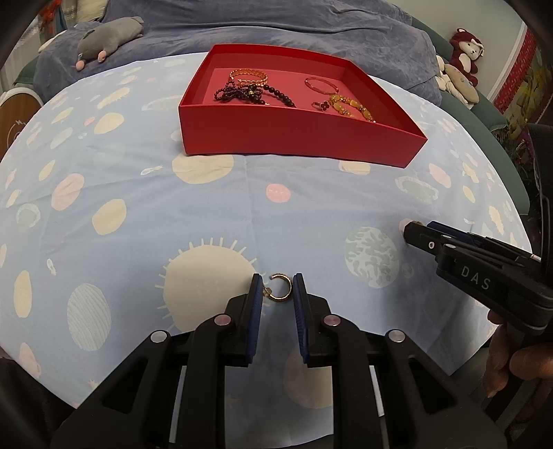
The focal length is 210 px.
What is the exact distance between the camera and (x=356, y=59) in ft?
2.29

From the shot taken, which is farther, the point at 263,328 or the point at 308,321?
the point at 263,328

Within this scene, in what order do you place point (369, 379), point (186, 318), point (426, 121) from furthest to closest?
point (426, 121), point (186, 318), point (369, 379)

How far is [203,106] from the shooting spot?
0.13 meters

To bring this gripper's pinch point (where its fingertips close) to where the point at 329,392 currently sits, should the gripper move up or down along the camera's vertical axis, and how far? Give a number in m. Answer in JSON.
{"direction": "down", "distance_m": 0.067}

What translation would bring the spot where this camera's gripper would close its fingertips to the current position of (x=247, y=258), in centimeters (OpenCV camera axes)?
(-1.9, -1.3, 0.2)

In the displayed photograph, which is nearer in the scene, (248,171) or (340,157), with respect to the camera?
(248,171)

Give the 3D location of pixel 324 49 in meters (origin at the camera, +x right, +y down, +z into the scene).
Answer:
(0.203, -0.753, 0.673)

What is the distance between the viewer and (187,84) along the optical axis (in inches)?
9.48

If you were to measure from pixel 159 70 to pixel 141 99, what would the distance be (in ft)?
0.43

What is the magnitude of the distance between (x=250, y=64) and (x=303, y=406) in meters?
0.43

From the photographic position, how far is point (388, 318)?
125 millimetres

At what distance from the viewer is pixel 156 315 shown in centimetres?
10.4

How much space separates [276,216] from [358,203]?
0.07 meters

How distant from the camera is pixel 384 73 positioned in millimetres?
733

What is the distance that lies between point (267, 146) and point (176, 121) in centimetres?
11.1

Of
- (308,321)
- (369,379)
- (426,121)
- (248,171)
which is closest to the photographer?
(369,379)

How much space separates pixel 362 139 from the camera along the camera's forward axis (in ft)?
0.57

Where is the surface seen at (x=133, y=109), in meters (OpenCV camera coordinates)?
(-0.186, -0.149, 0.199)

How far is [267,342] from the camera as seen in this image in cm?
10.9

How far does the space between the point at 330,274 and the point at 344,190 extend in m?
0.08

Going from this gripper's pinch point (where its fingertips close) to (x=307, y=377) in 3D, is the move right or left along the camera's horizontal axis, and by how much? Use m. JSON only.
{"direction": "right", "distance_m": 0.018}

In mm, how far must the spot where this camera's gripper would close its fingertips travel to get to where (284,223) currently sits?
40

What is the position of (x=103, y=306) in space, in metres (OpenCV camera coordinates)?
(-0.114, 0.054, 0.097)

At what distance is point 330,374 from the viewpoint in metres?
0.10

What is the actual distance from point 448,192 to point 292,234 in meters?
0.23

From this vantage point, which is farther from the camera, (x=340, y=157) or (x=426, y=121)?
(x=426, y=121)
